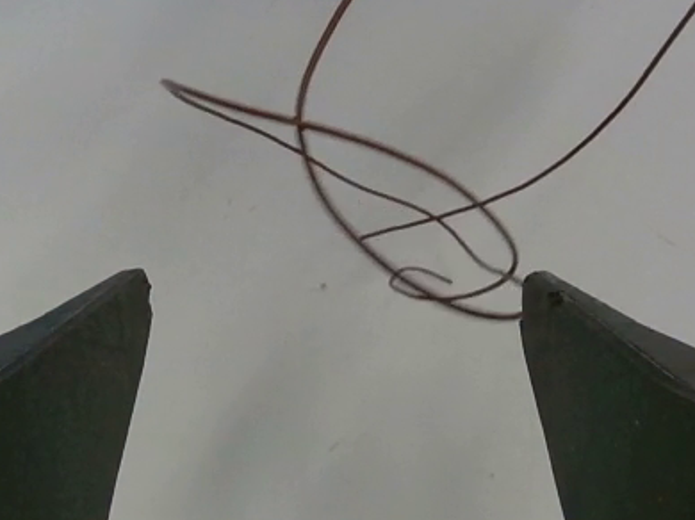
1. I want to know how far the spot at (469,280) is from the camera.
0.384 metres
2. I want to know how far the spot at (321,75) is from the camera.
0.418 metres
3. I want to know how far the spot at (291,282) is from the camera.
0.372 metres
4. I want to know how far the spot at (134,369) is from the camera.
0.142 metres
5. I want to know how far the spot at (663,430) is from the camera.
0.087 metres
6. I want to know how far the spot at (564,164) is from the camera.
0.416 metres
